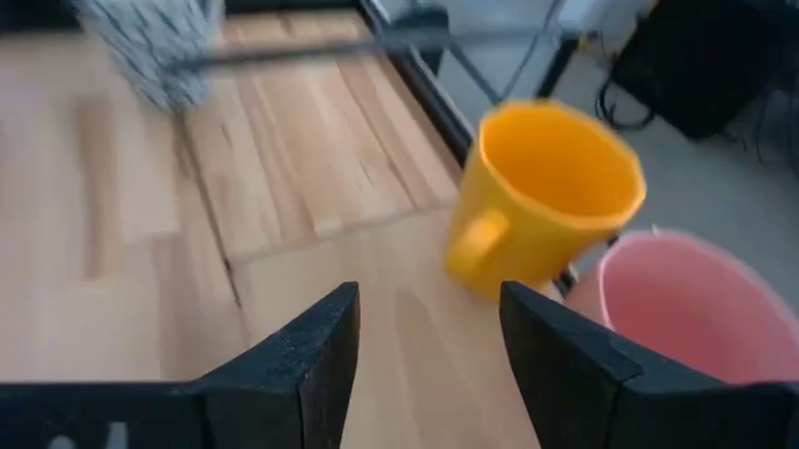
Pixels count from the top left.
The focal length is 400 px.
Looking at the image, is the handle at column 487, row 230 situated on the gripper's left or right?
Right
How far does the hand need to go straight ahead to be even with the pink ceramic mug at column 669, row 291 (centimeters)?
7.4 centimeters
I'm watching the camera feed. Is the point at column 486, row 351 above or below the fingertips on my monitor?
Below
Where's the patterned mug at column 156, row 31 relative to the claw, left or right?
Left
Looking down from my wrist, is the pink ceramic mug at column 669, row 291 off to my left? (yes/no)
No
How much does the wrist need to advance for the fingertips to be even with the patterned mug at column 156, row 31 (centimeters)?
25.2 centimeters
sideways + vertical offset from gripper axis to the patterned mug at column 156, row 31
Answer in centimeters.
20.2 centimeters left; 9.0 centimeters up
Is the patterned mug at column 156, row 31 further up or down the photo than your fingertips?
Up
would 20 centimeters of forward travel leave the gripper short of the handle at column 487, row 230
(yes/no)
No
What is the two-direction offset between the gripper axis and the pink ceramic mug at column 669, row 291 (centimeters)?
12.1 centimeters right; 4.1 centimeters down
